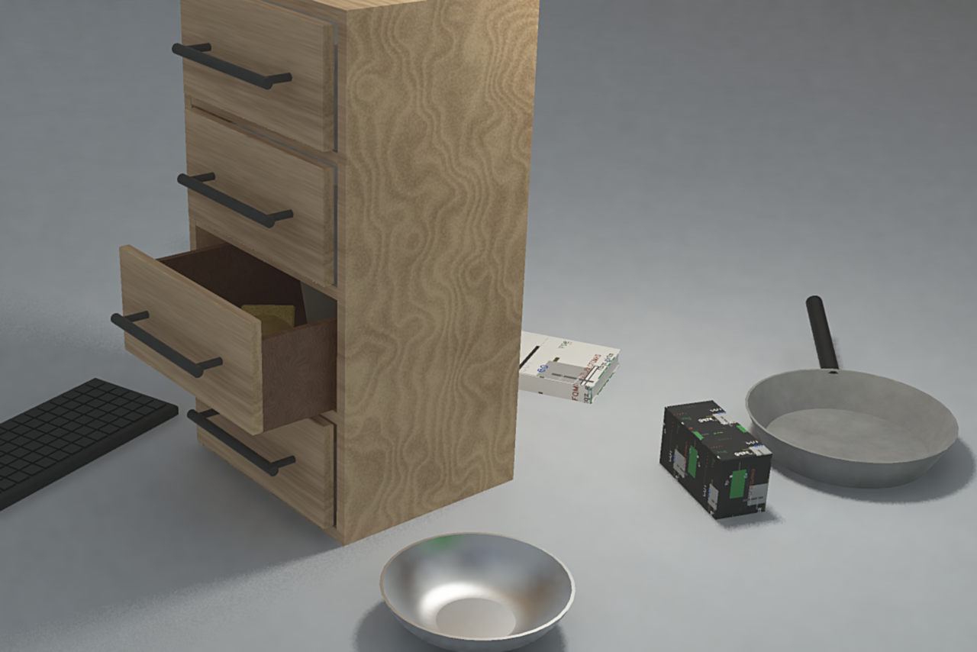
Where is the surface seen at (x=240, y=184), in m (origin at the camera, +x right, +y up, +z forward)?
(-0.242, 0.138, 1.487)

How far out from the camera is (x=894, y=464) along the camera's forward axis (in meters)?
1.639

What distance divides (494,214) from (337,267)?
183 millimetres

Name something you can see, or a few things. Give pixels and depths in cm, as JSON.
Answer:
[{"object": "box", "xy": [715, 459], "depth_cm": 158.1}]

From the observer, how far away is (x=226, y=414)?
1448 millimetres

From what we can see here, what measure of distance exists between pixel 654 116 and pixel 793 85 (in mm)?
454

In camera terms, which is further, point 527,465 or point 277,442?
point 527,465

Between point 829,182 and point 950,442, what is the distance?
3.575ft

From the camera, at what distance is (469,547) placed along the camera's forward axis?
1.466 metres

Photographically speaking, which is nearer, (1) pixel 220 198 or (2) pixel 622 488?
(1) pixel 220 198

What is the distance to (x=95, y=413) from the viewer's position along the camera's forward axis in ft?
5.661

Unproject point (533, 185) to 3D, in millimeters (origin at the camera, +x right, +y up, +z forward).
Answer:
(77, 240, 2611)

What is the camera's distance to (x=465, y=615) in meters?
1.410

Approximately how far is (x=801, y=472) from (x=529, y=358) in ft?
1.253

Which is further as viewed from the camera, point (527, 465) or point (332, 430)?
point (527, 465)

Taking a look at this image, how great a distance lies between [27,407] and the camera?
1770 mm

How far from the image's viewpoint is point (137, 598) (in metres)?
1.421

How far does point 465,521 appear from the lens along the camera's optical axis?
5.165ft
